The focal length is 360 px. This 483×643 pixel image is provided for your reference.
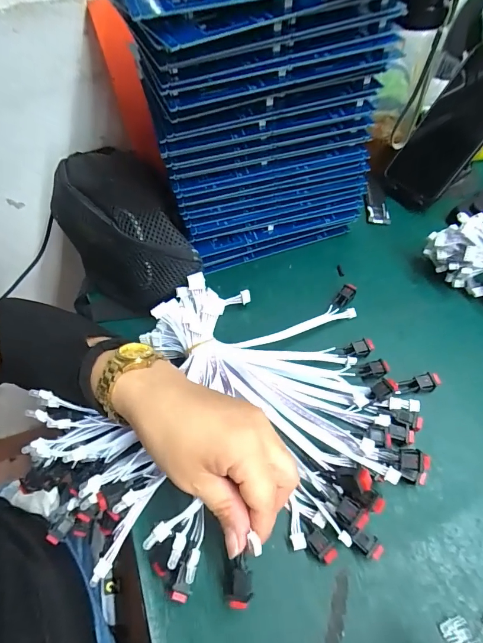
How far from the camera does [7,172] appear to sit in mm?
503

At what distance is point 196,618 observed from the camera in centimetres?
22.6

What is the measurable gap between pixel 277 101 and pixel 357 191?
130mm

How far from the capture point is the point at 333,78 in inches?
11.05

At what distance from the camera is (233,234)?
0.378m

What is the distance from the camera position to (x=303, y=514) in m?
0.254

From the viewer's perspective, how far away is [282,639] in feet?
0.719

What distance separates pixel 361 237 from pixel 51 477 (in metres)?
0.389

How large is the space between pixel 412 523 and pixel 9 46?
601mm

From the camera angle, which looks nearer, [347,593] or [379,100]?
[347,593]

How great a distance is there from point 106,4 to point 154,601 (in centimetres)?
57.2

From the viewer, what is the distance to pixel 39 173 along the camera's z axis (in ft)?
1.692

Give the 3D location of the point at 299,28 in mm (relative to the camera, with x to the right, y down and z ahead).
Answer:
(39, -197, 239)

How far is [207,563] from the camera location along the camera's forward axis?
0.790 feet

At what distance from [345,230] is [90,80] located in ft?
1.202

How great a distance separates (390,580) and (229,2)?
37.1 centimetres

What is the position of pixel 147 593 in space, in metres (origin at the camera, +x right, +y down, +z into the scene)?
(-0.062, 0.178, 0.234)

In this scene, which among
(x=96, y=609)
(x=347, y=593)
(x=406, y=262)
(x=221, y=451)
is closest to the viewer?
(x=221, y=451)

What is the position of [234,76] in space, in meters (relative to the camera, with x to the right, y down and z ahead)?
(-0.005, -0.172, 0.250)

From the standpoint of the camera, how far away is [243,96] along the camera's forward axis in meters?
0.261

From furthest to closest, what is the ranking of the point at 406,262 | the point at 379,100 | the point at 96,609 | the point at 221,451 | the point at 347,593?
1. the point at 379,100
2. the point at 406,262
3. the point at 96,609
4. the point at 347,593
5. the point at 221,451

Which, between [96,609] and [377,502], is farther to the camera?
[96,609]

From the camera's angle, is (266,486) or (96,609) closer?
(266,486)
